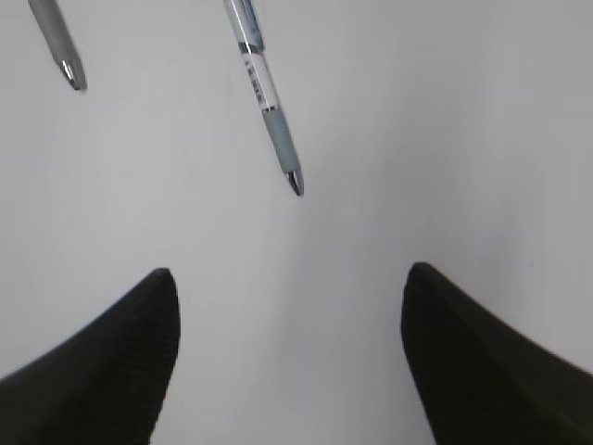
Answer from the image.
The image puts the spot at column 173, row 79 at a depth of 0.265 m.
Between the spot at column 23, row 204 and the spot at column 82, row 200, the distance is 0.033 m.
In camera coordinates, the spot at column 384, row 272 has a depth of 0.291 m.
